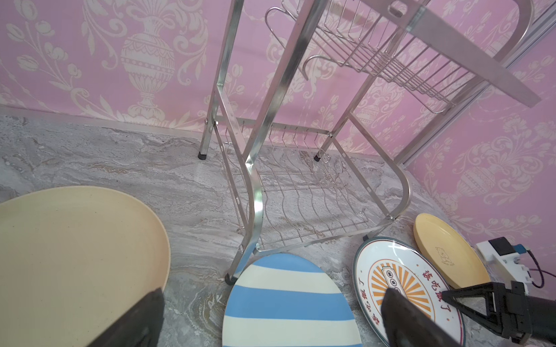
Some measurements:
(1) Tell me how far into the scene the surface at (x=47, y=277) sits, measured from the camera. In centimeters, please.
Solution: 23.0
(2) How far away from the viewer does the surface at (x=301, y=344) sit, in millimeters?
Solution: 300
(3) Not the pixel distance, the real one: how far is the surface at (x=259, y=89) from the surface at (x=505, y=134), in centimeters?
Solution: 72.9
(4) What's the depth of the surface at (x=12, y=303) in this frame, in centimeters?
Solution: 20.7
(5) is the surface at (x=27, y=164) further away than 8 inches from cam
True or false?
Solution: true
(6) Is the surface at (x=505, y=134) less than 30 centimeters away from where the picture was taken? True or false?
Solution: false
